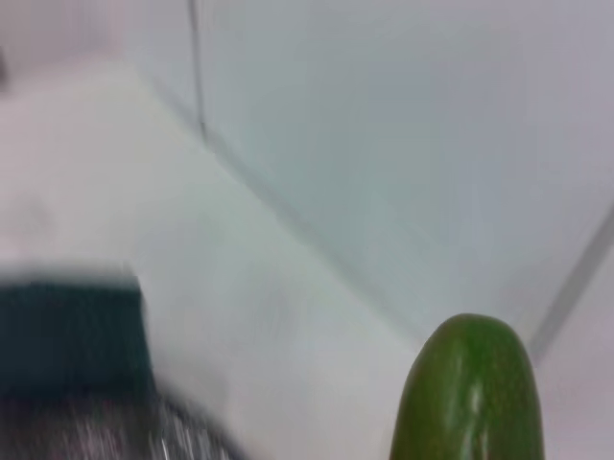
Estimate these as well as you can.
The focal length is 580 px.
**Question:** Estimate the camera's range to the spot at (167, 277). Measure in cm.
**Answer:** 54.8 cm

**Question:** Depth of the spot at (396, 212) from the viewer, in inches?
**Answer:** 14.5 in

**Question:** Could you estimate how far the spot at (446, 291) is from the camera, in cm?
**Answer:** 37.8 cm

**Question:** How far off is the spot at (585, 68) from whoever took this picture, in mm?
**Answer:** 237 mm

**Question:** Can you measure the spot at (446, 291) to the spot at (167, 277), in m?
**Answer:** 0.281 m

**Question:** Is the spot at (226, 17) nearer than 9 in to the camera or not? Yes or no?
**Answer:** No

